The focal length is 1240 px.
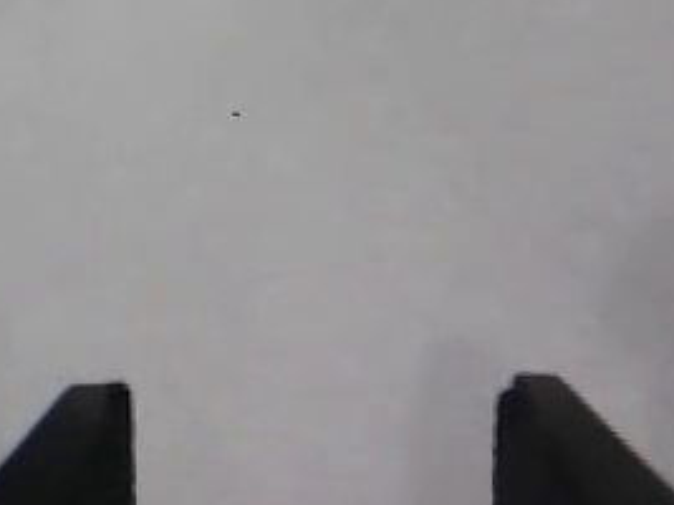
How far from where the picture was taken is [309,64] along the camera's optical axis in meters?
0.271

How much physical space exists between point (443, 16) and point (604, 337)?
8.4cm

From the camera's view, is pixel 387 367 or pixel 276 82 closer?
pixel 387 367

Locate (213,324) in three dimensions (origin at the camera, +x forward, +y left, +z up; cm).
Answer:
(24.2, 2.4, -1.4)

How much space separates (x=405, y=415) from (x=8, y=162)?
0.370 ft

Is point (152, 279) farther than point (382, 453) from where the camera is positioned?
Yes

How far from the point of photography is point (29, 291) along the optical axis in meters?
0.258

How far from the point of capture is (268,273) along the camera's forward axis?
0.245 m

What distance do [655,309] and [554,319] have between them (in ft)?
0.057

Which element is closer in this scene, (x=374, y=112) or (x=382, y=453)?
(x=382, y=453)

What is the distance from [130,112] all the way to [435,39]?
7.0cm

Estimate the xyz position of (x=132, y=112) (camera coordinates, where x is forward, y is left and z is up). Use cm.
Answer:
(27.7, 4.6, 3.1)

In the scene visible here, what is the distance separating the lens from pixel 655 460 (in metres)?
0.208

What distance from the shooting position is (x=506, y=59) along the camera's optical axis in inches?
10.12

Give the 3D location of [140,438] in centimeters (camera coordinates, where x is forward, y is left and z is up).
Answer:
(23.4, 3.6, -3.3)

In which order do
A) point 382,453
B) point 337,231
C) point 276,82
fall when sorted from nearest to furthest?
point 382,453, point 337,231, point 276,82

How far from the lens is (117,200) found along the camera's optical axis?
265mm

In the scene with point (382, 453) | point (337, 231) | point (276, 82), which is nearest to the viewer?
point (382, 453)

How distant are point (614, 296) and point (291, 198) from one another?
67 mm

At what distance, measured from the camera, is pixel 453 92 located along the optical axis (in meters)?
0.256

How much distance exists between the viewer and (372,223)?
245 millimetres

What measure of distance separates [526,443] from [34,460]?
40mm

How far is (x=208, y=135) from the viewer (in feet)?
0.877
